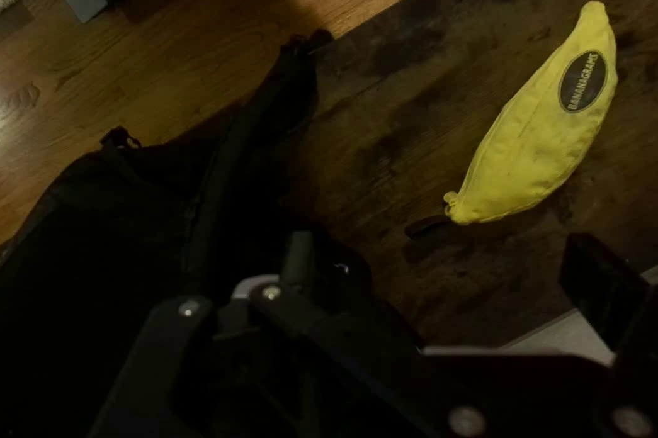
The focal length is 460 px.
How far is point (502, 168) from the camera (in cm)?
39.3
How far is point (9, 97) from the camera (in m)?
1.14
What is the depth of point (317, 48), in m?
0.41
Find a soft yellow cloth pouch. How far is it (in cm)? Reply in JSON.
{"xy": [534, 146], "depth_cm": 38.4}
